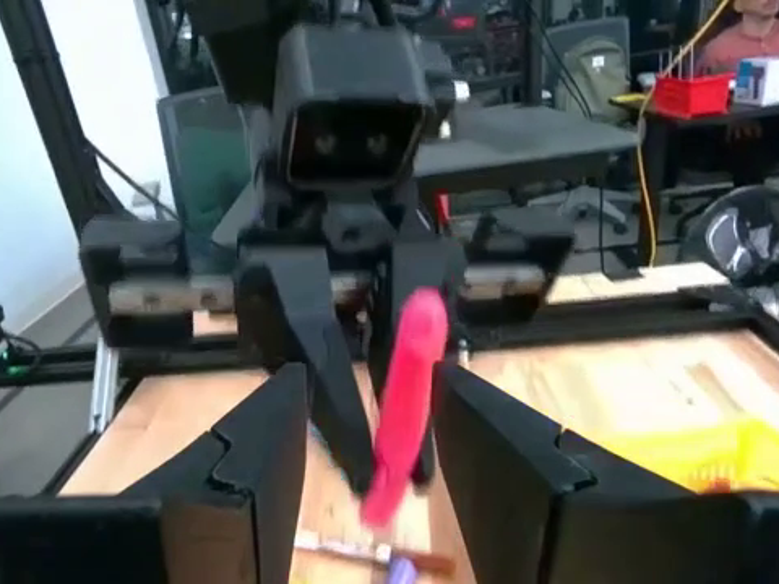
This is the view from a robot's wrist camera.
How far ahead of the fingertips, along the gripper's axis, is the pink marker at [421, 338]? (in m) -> 0.012 m
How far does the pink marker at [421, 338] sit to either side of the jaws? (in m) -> right: 0.011 m
